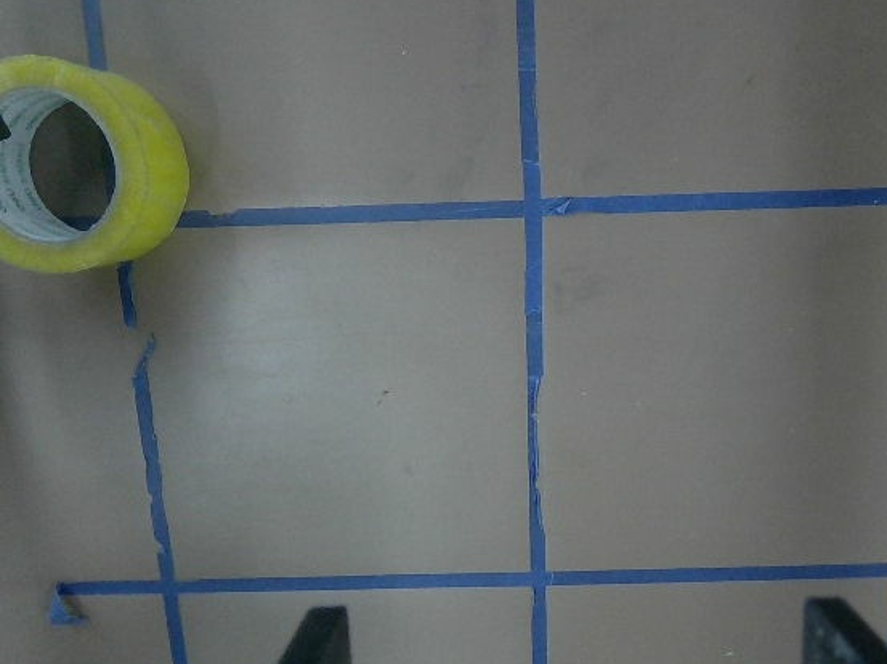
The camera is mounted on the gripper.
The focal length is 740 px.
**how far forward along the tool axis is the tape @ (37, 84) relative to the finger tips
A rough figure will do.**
23 cm

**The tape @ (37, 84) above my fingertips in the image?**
yes

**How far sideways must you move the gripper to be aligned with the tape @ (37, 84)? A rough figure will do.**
26 cm to the left

